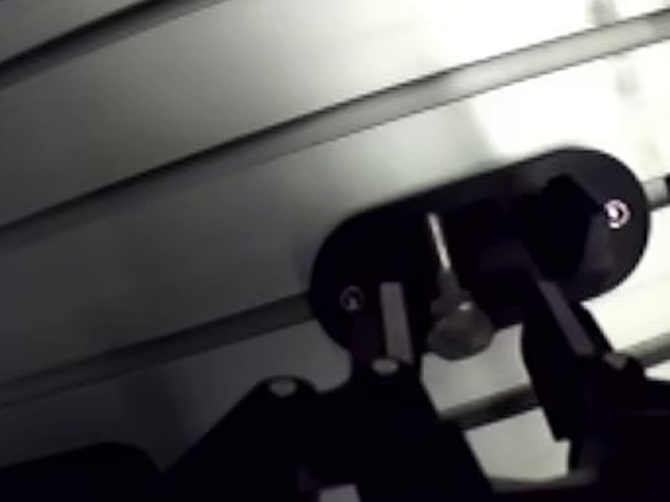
Q: the depth at the point at (79, 168)?
A: It's about 22 cm away.
Q: the depth at the point at (370, 145)?
A: It's about 22 cm away.
Q: the depth at the point at (147, 67)?
A: It's about 22 cm away.
Q: the depth at the point at (153, 186)?
A: It's about 23 cm away.
Q: the depth at the point at (229, 348)?
A: It's about 23 cm away.
Q: the depth at the point at (555, 122)?
A: It's about 22 cm away.
Q: Is the point at (450, 24) nearer than 9 cm to the camera or not? Write 1 for yes and 0 for no.
A: 0
